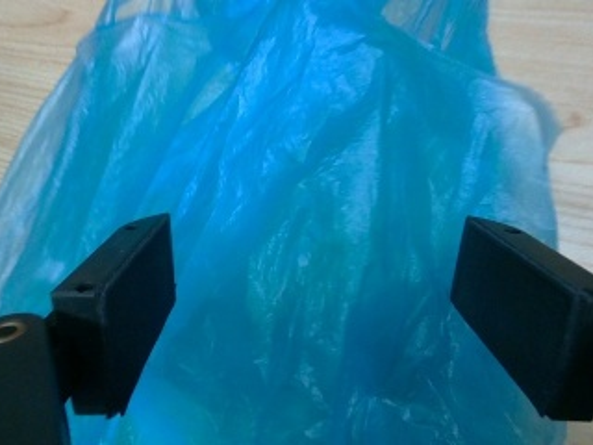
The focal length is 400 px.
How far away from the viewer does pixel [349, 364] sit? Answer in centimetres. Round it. Depth: 12 cm.
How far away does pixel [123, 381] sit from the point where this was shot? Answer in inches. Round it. 3 in.
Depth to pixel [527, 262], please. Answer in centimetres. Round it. 8 cm from the camera.
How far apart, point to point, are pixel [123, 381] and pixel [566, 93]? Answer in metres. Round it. Estimated: 0.16 m.
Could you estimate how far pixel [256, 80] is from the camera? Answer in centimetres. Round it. Approximately 15 cm.
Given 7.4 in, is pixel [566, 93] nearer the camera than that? yes
